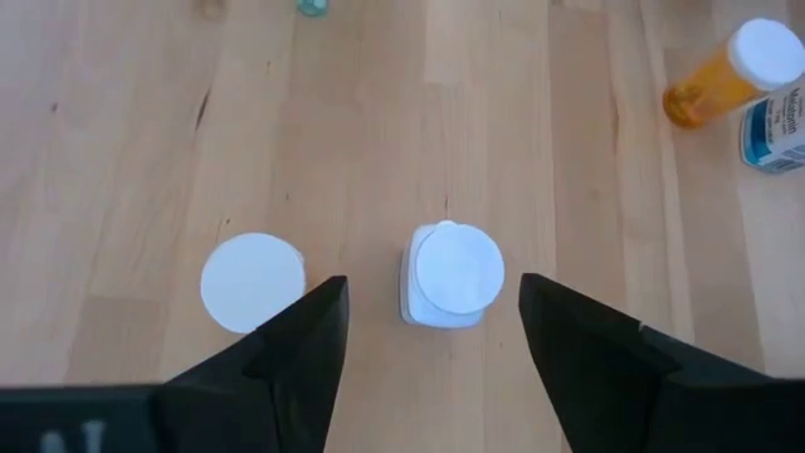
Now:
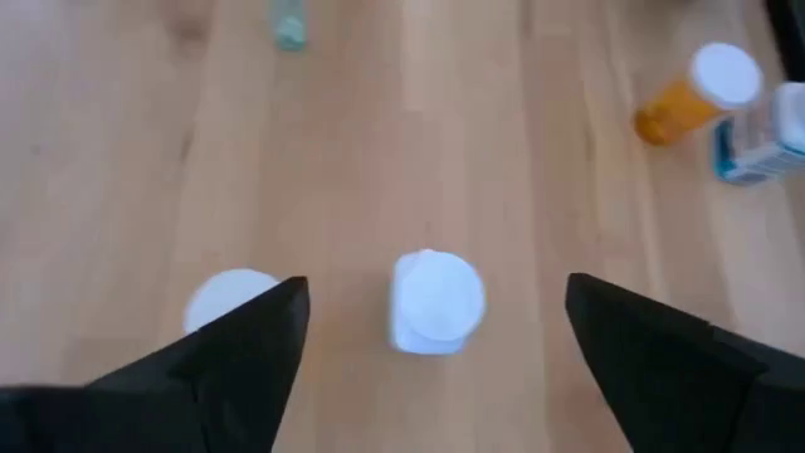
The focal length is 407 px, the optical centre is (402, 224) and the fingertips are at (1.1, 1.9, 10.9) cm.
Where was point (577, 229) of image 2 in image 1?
[599, 210]
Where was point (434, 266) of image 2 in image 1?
[454, 238]
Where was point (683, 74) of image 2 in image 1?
[721, 52]
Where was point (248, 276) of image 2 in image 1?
[263, 239]
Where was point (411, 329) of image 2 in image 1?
[427, 301]
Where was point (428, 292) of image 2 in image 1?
[447, 264]
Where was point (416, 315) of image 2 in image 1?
[434, 287]
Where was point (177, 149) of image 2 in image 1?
[193, 112]
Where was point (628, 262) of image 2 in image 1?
[649, 247]
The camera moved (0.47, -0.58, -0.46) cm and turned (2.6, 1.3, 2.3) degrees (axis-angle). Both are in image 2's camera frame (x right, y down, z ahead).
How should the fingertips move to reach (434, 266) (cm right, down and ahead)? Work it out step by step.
Same point in image 1: (454, 238)
Lens distortion: small
Corrected for the turn = (454, 238) rotated by (-2.6, -1.3, -2.3) degrees = (446, 255)
Disparity in x = 446 - 434 = 12 px
Pixels from centre = 446 - 402 = 44 px
Depth = (focal length * move right - pixels from centre * move ahead) / disparity = (407 * 0.47 - 44 * (-0.46)) / 12 = (191.29 - (-20.24)) / 12 = 211.53 / 12 = 17.6 cm
Right of the camera = (x - centre x) * depth / focal length = (434 - 402) * 17.6 / 407 = 1.4 cm
Down from the camera = (y - centre y) * depth / focal length = (266 - 224) * 17.6 / 407 = 1.8 cm
Offset = (right, down, depth) - fingertips = (1.4, 1.8, 17.6) - (1.1, 1.9, 10.9) = (0.3, -0.1, 6.7) cm
Between the fingers? no
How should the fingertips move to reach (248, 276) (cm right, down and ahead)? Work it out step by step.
Same point in image 1: (263, 239)
Lens distortion: small
Corrected for the turn = (263, 239) rotated by (-2.6, -1.3, -2.3) degrees = (253, 264)
Disparity in y = 264 - 276 = -12 px
Pixels from centre = 264 - 224 = 40 px
Depth = (focal length * move down - pixels from centre * move ahead) / disparity = (407 * (-0.58) - 40 * (-0.46)) / (-12) = (-236.06 - (-18.4)) / (-12) = -217.66 / (-12) = 18.1 cm
Right of the camera = (x - centre x) * depth / focal length = (248 - 402) * 18.1 / 407 = -6.8 cm
Down from the camera = (y - centre y) * depth / focal length = (276 - 224) * 18.1 / 407 = 2.3 cm
Offset = (right, down, depth) - fingertips = (-6.8, 2.3, 18.1) - (1.1, 1.9, 10.9) = (-7.9, 0.4, 7.2) cm
Between the fingers? no
